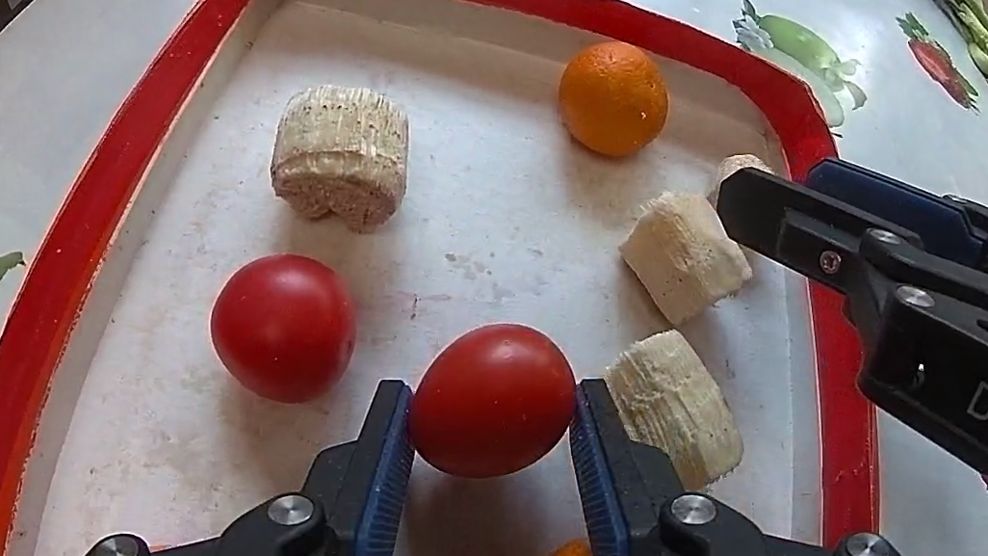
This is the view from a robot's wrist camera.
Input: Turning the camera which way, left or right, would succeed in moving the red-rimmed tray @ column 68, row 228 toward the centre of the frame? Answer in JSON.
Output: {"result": "left"}
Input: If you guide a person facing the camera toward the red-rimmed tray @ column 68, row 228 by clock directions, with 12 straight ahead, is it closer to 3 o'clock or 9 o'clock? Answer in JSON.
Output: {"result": "3 o'clock"}
